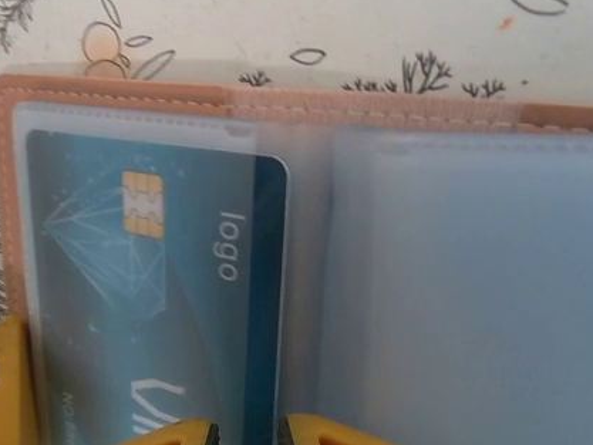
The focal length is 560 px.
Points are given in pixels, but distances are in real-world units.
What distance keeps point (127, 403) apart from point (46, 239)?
0.036 m

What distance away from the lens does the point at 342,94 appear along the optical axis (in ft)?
0.297

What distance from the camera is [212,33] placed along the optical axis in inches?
3.80

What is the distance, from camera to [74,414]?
11.5cm

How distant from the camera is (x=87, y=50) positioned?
106 millimetres

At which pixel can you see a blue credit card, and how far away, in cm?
(145, 270), 9.8 cm

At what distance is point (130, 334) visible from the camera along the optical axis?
0.103m

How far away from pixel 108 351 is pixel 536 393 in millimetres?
75

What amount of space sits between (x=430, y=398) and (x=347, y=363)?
0.046 ft

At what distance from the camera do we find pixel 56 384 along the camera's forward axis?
115mm

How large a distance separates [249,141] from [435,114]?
2.8cm

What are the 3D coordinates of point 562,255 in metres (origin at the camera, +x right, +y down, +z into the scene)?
(0.036, 0.005, 0.080)

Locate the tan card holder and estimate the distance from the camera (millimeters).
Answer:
(145, 100), 102 millimeters

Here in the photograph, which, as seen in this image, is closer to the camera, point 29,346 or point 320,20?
point 320,20

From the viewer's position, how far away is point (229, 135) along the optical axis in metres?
0.089

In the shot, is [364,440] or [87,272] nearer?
[364,440]

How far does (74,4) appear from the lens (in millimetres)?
105

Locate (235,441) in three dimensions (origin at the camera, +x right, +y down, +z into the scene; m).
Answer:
(-0.011, 0.040, 0.102)
